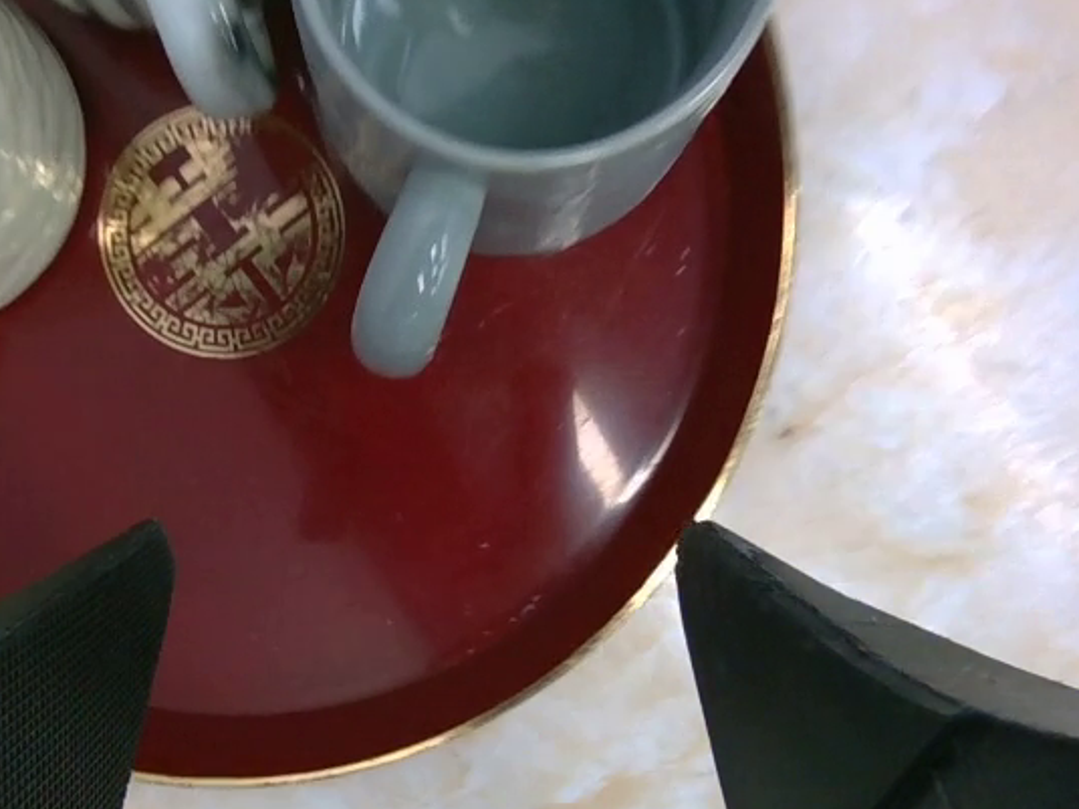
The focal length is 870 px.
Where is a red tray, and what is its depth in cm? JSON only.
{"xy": [424, 523], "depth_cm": 25.0}
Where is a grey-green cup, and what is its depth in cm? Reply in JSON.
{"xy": [525, 67], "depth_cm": 23.6}
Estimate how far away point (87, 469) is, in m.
0.254
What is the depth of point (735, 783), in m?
0.123
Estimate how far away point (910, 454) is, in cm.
24.8
